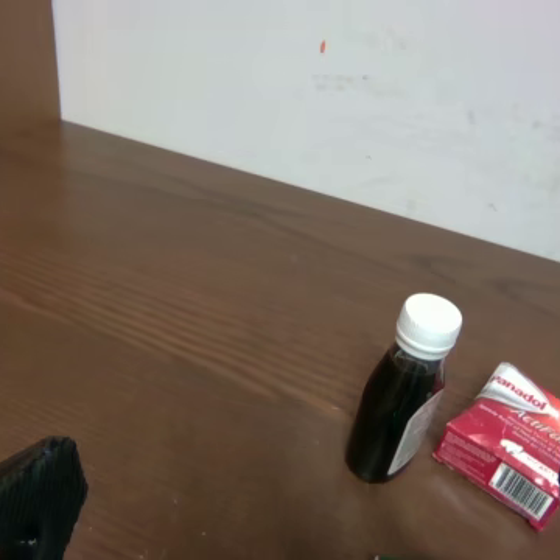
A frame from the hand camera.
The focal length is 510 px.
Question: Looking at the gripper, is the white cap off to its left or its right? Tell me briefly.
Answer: Measured against the claw, the white cap lies right.

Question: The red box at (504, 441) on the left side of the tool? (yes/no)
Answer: no

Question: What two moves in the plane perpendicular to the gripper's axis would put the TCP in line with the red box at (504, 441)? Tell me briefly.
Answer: Move 4.4 inches to the right and 5.4 inches down.

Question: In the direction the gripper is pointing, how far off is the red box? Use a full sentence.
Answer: Counting only the direction the gripper points, the red box is ahead of the jaw tips by 5.8 inches.

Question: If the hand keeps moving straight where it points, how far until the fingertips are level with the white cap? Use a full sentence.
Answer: The forward distance from the fingertips along the approach axis to the white cap is 5.4 inches.

